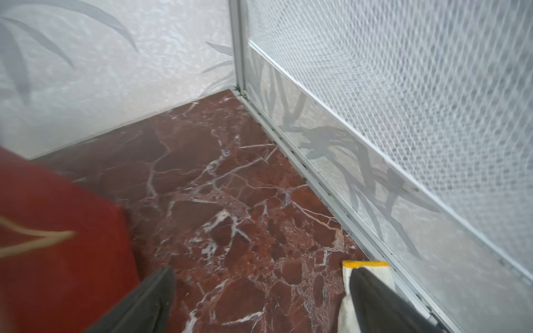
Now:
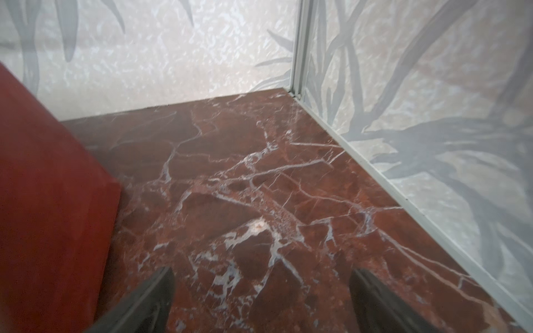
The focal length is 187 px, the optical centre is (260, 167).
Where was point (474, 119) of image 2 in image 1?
[339, 129]
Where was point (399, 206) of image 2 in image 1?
[305, 183]
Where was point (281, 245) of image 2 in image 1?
[237, 223]
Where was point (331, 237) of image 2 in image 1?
[266, 212]
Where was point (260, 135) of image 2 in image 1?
[216, 144]
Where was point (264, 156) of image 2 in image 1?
[220, 163]
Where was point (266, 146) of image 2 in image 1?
[221, 153]
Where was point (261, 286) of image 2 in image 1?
[228, 248]
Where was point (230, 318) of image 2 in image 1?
[214, 267]
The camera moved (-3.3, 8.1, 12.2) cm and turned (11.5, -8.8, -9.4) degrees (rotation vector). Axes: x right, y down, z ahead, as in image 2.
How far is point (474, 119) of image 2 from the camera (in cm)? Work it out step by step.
In image 1: (339, 129)
Lens distortion: small
With the camera's turn undone = (339, 129) rotated by (-11.5, 8.8, 9.4) degrees = (377, 182)
Shift in x = 377 − 474 = -97 px
Pixels from centre = 377 − 260 = 117 px
Depth = (focal length × move right − pixels from centre × move ahead) ÷ shift = (187 × (-3.3) − 117 × 12.2) ÷ (-97) = (-617.1 − 1427.4) ÷ (-97) = -2044.5 ÷ (-97) = 21.1 cm
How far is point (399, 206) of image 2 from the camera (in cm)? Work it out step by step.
In image 1: (305, 183)
Lens distortion: small
With the camera's turn undone = (305, 183) rotated by (-11.5, 8.8, 9.4) degrees = (333, 234)
Shift in x = 333 − 399 = -66 px
Pixels from centre = 333 − 260 = 73 px
Depth = (focal length × move right − pixels from centre × move ahead) ÷ shift = (187 × (-3.3) − 73 × 12.2) ÷ (-66) = (-617.1 − 890.6) ÷ (-66) = -1507.7 ÷ (-66) = 22.8 cm
